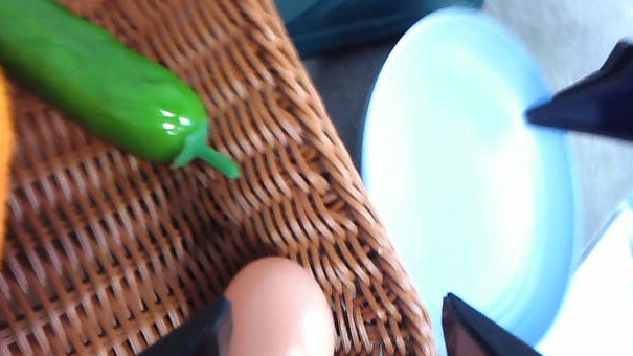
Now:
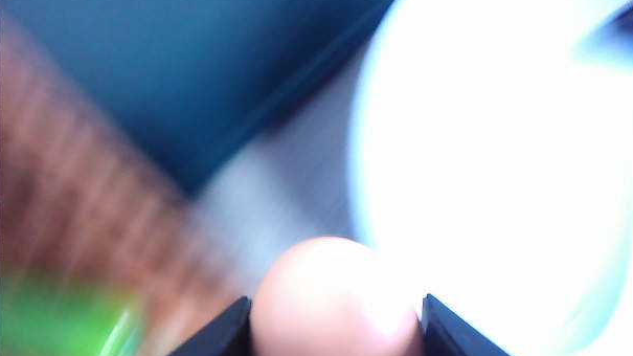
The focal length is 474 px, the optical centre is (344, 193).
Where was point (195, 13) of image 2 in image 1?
out of view
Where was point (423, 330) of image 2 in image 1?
on the gripper
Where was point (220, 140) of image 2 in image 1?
[306, 31]
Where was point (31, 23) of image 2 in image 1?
out of view
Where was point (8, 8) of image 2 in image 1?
out of view
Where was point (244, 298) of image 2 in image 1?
on the gripper
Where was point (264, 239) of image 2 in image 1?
hidden
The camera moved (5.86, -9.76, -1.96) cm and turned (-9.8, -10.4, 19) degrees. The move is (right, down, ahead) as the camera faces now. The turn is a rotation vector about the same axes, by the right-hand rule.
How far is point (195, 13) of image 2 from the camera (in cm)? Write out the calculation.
Match in image 1: out of view, so can't triangulate
Depth ~ 27.3 cm
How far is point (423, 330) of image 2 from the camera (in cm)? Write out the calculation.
Match in image 1: it moves with the camera, so can't triangulate
Depth ~ 11.4 cm
